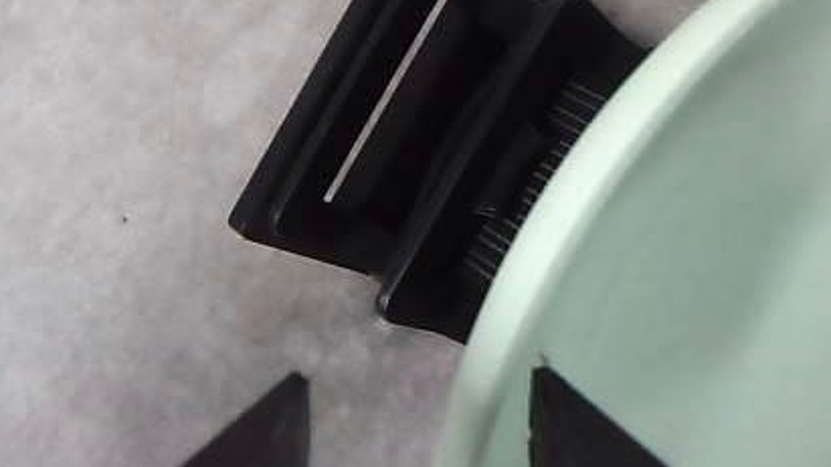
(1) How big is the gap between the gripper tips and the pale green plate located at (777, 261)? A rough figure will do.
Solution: approx. 7 centimetres
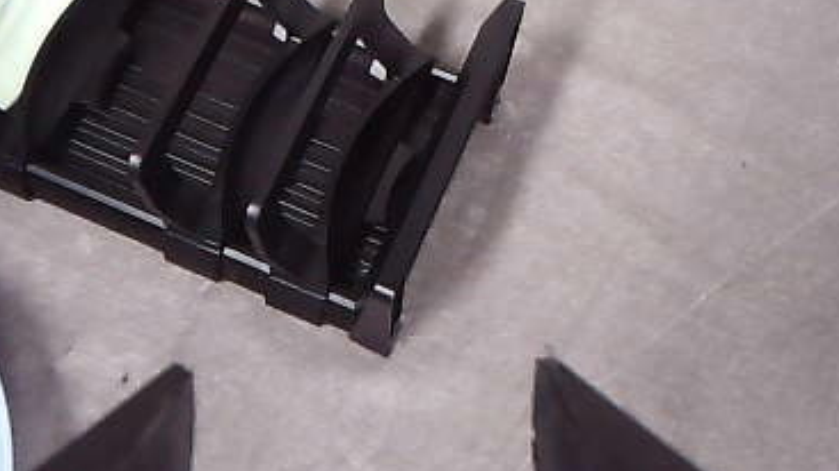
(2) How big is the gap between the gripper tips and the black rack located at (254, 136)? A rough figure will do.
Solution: approx. 26 centimetres
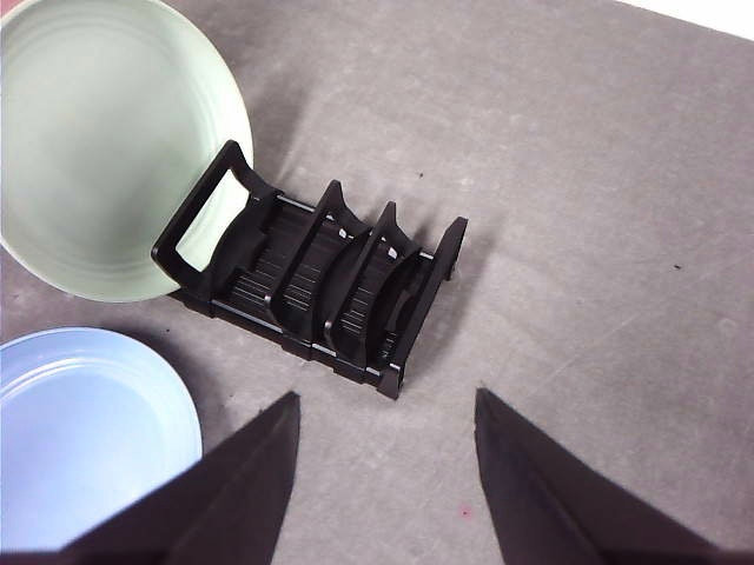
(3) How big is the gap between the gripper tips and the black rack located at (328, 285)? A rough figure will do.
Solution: approx. 26 centimetres
